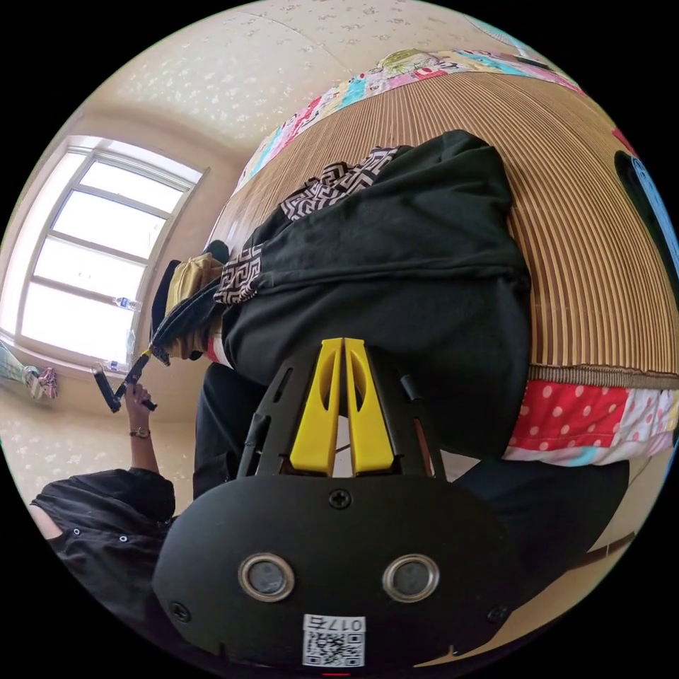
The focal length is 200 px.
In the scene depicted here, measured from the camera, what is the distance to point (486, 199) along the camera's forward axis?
12.1 cm

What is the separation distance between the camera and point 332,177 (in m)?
0.274

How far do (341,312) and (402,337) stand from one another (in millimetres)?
75

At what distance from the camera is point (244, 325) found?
32.9 cm

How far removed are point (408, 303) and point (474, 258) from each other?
70 millimetres

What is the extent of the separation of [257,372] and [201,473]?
321 millimetres

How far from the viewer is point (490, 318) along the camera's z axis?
0.122m

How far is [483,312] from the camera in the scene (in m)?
0.126

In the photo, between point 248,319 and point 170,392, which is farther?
point 170,392

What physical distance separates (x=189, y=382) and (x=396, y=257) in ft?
6.112

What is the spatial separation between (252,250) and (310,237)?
0.150 meters

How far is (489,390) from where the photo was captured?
4.79 inches

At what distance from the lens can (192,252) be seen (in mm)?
1275

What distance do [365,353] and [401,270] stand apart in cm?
11.3

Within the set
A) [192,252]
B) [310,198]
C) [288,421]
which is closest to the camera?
[288,421]

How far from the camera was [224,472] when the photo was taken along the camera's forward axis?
33.4 cm

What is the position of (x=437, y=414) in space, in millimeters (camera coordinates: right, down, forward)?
(82, 57, 149)

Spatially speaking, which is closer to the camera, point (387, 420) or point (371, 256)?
point (387, 420)

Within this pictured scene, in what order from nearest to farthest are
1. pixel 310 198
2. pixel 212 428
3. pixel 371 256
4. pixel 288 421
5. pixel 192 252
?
pixel 288 421, pixel 371 256, pixel 310 198, pixel 212 428, pixel 192 252

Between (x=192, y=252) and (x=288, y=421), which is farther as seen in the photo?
(x=192, y=252)

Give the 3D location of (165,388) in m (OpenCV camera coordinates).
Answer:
(-1.451, 0.353, 1.259)

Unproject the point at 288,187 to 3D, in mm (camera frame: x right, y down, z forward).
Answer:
(-139, -428, 424)

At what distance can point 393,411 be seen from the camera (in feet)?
0.248
